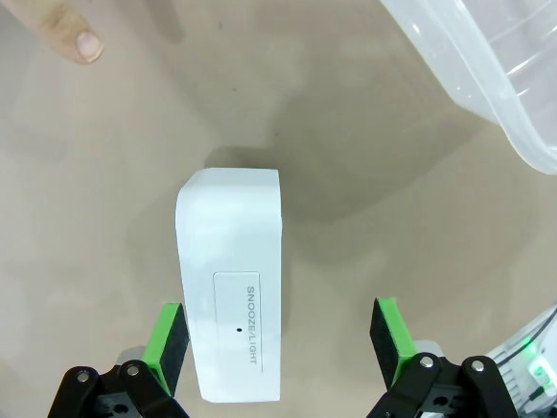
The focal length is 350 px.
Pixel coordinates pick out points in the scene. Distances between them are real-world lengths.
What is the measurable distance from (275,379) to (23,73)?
0.869 ft

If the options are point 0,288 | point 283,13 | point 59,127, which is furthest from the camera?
point 0,288

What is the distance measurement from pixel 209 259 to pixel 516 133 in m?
0.14

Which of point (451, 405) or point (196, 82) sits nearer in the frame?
point (451, 405)

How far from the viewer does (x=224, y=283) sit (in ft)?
0.51

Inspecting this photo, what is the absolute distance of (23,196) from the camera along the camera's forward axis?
0.22 meters

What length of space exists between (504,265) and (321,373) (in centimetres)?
17.2

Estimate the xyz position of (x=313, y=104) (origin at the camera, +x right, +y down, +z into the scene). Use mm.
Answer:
(21, -62, 199)

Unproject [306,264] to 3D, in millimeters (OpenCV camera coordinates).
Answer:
(19, 37, 233)

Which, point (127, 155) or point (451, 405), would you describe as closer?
point (451, 405)

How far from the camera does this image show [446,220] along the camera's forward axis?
22.1cm

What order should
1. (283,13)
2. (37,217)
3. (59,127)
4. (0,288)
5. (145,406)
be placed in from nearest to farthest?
(145,406) → (283,13) → (59,127) → (37,217) → (0,288)

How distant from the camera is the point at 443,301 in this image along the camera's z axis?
0.24 metres

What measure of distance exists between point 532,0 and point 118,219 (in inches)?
13.09

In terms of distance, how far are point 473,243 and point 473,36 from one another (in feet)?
0.58

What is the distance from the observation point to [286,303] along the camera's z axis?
0.24m

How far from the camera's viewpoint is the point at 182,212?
149mm

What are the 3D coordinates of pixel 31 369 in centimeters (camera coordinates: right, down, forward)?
(-27.0, 17.6, 28.5)

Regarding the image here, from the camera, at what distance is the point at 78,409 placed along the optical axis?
74 mm

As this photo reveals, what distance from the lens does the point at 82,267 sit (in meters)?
0.24

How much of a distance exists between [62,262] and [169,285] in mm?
92

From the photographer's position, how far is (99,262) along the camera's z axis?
0.776 feet

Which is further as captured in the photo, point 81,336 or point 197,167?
point 81,336
